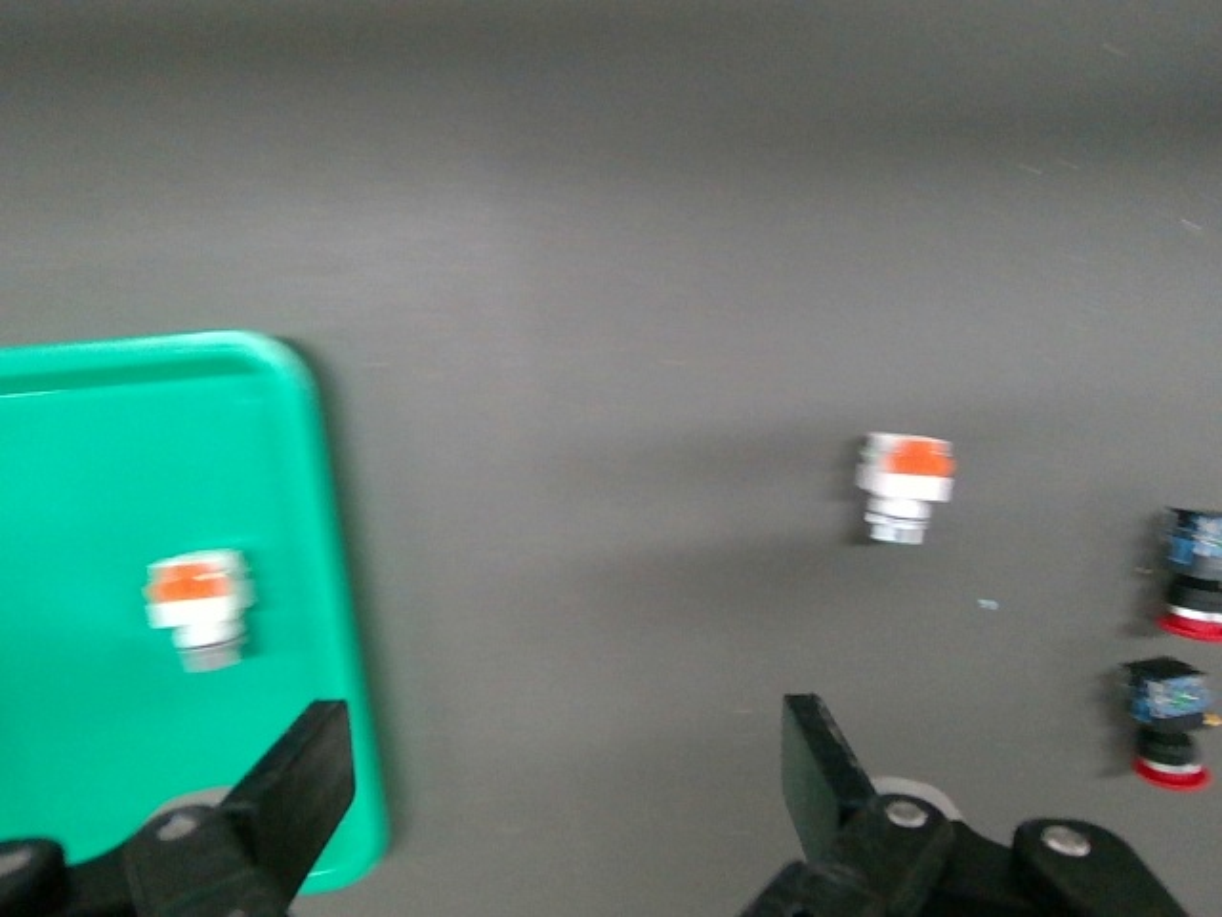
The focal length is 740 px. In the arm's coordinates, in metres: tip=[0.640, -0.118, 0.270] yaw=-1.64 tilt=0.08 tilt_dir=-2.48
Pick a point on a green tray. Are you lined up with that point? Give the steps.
Green tray: at (149, 449)
Going straight down, the gripper lands at: (574, 503)
Offset right in the picture ≈ -0.238 m
Offset up in the picture ≈ 0.039 m
Picture right, in the arm's axes = (cos(yaw), sin(yaw)) = (cos(-1.64), sin(-1.64)) = (-0.069, -0.998)
Picture up, in the arm's axes = (-sin(yaw), cos(yaw)) = (0.998, -0.069)
Move = offset right × picture right + offset up × picture up = -0.238 × (-0.069, -0.998) + 0.039 × (0.998, -0.069) = (0.055, 0.235) m
New position = tip + move = (0.640, -0.118) + (0.055, 0.235) = (0.695, 0.117) m
Distance to move = √(0.055² + 0.235²) = 0.241 m
Lined up (within 0.02 m)? 0.241 ≥ 0.02, so no
